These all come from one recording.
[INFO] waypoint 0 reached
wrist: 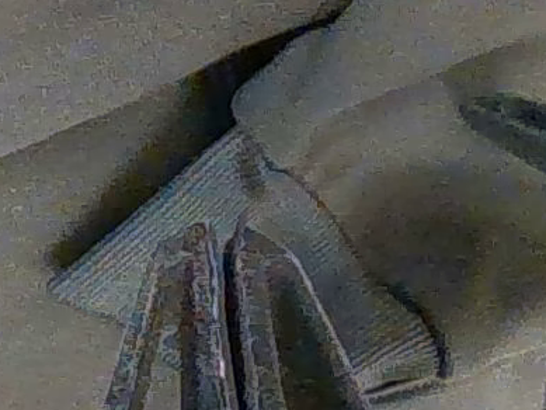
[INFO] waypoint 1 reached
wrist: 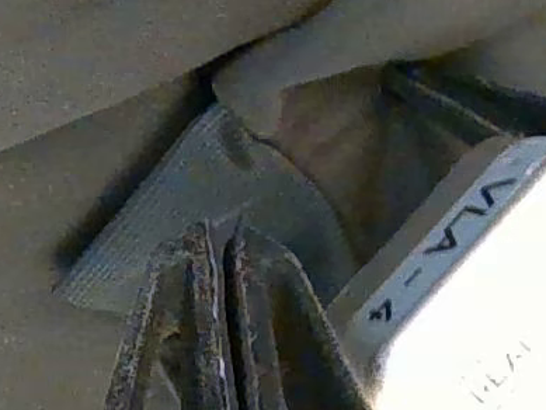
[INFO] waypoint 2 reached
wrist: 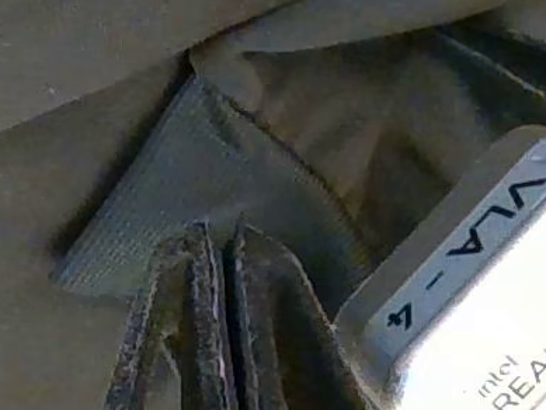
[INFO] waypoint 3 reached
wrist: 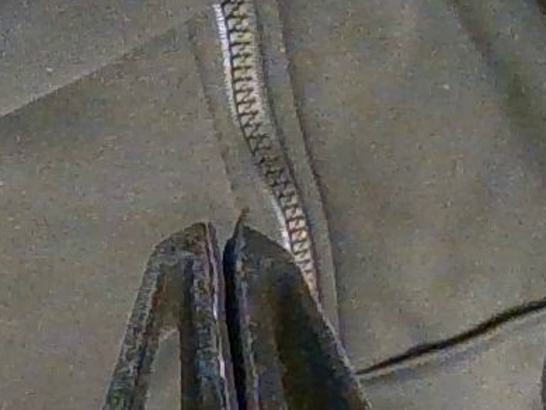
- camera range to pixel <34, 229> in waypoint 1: 19.4cm.
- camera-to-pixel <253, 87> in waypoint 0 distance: 19.5cm.
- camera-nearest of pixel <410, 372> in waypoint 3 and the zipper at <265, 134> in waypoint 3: The zipper at <265, 134> in waypoint 3.
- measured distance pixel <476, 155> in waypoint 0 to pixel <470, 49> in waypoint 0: 3.5cm.
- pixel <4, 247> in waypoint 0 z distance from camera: 19.2cm.
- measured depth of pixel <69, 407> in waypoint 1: 22.9cm.
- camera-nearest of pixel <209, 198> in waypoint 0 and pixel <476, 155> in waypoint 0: Pixel <209, 198> in waypoint 0.
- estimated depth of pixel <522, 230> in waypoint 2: 12.0cm.
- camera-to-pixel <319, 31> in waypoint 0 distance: 19.6cm.
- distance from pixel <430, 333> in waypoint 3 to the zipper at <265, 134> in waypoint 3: 9.4cm.
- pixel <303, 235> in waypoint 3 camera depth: 23.6cm.
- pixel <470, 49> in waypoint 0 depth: 21.2cm.
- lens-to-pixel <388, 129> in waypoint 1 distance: 23.1cm.
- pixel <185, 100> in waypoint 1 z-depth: 20.0cm.
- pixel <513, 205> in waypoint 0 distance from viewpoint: 24.3cm.
